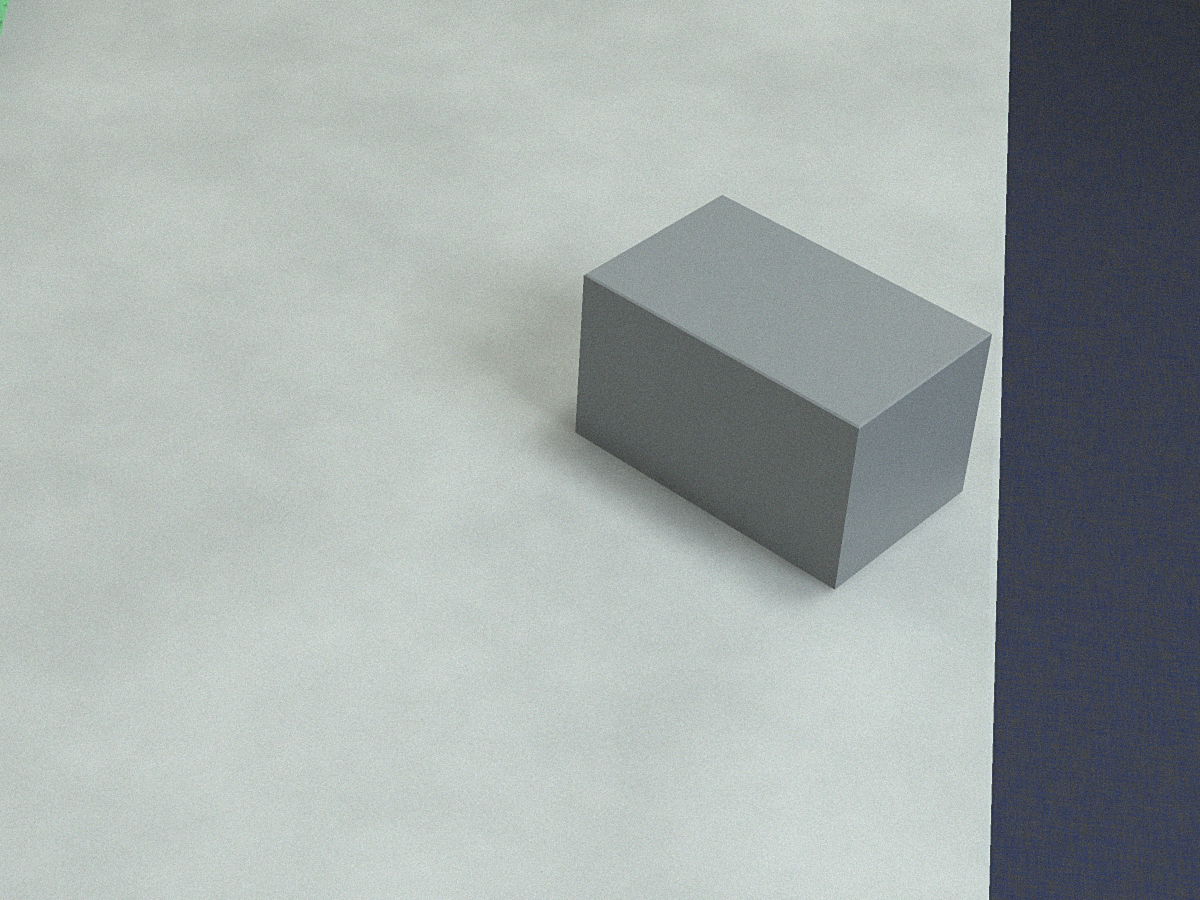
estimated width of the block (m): 0.071
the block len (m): 0.107
